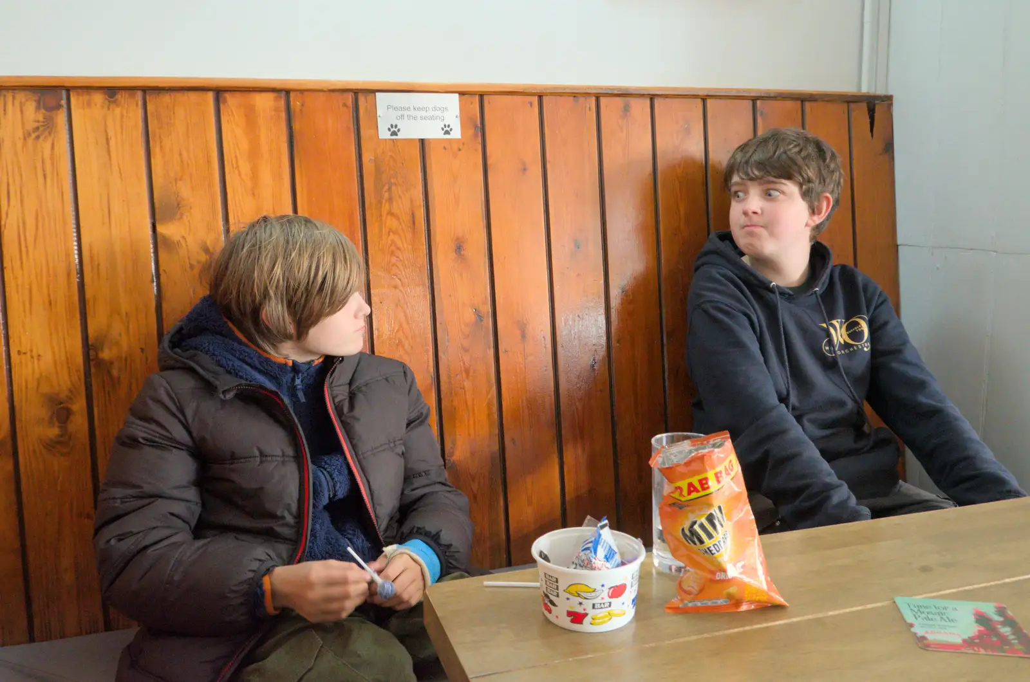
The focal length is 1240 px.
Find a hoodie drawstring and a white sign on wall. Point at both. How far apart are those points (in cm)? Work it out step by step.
Hoodie drawstring: pixel (839, 365), depth: about 244.6 cm
White sign on wall: pixel (417, 116), depth: about 236.2 cm
Difference in the image plane: about 95.4 cm
Depth difference = 244.6 - 236.2 = 8.4 cm
Distance = sqrt(difference in the image plane^2 + depth difference^2) = sqrt(95.4^2 + 8.4^2) = 95.8 cm
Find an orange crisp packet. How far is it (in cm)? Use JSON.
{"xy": [711, 529], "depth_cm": 158.0}
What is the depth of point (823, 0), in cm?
274.8
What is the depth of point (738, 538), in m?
1.589
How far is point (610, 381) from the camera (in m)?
2.536
